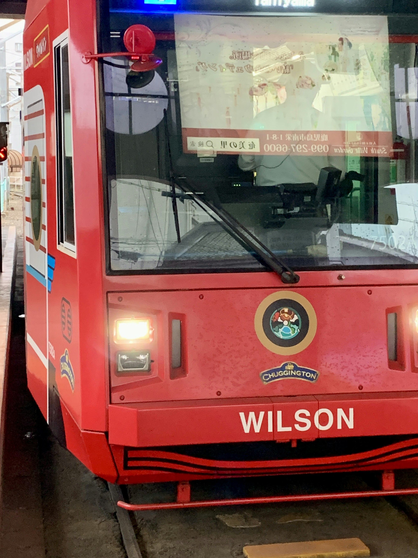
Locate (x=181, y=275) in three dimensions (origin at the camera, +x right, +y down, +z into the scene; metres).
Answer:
(-0.13, -0.02, 3.84)

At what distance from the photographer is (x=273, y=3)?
153 inches

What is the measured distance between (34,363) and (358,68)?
285 cm

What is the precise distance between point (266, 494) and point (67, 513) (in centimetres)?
117

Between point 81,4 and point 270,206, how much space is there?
1326 millimetres

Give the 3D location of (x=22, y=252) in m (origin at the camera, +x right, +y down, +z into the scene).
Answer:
(-4.50, -0.64, 19.35)

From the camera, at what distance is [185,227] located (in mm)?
3876

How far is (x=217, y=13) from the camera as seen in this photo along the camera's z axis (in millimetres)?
3840

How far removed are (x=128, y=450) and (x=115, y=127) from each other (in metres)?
1.54

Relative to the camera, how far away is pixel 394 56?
3.98 metres

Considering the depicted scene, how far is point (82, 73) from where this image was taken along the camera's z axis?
3757mm

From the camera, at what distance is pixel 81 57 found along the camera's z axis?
375 cm

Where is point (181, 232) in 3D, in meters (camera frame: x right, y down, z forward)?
(-0.13, -0.23, 3.87)

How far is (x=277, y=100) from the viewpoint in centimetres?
391

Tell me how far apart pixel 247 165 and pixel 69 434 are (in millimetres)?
1673

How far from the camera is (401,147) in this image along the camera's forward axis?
13.2 ft

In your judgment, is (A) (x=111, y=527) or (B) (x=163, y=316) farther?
(A) (x=111, y=527)

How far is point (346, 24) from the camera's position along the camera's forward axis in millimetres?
3944

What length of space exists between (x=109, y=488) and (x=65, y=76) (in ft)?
8.23

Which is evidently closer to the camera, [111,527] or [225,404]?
[225,404]
